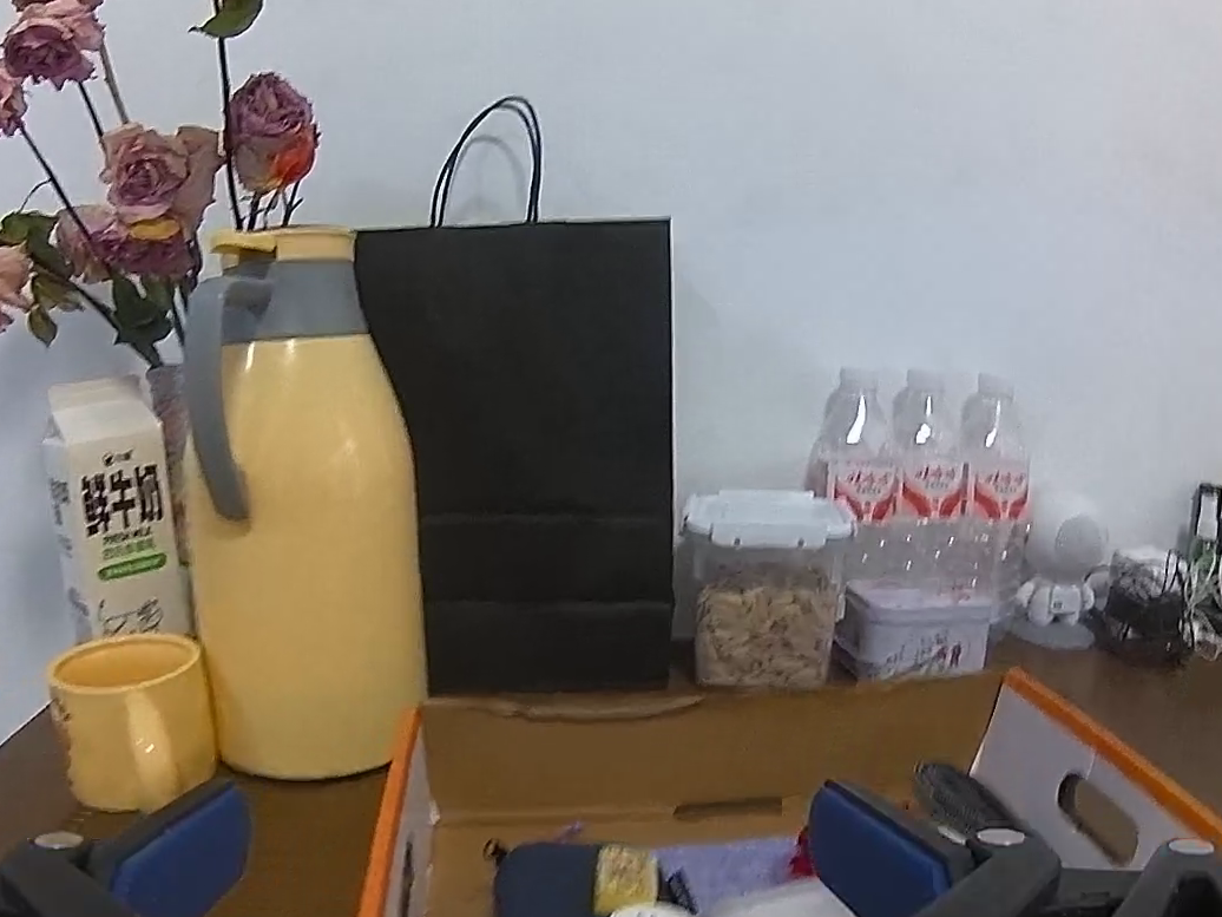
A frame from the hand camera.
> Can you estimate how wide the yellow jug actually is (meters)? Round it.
0.13 metres.
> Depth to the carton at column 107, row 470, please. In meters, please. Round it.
0.53 metres.
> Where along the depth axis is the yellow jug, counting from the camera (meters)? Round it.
0.46 metres.
